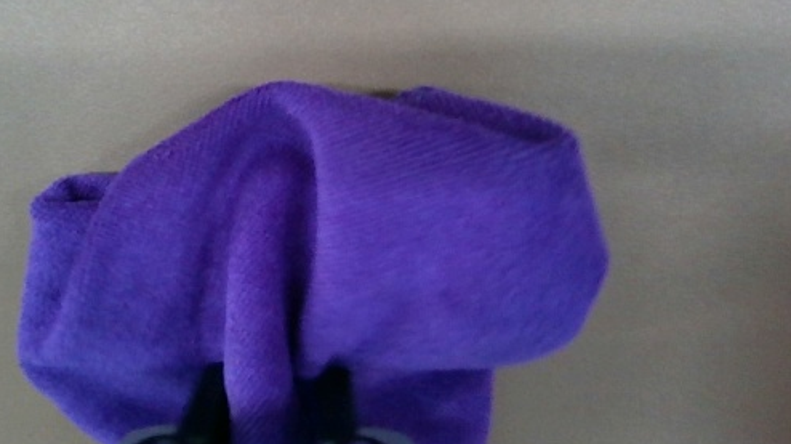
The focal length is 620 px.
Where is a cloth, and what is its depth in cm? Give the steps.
Position in the image: (407, 239)
Edges: (74, 420), (585, 179)
Apparent span = √((585 − 74)² + (420 − 179)²) = 565 px
Physical span ≈ 12.6 cm
Distance = focal length × physical span ÷ apparent span = 620 × 12.6 ÷ 565 = 13.8 cm
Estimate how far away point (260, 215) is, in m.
0.129
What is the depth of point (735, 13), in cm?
14.1
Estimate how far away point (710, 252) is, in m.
0.157
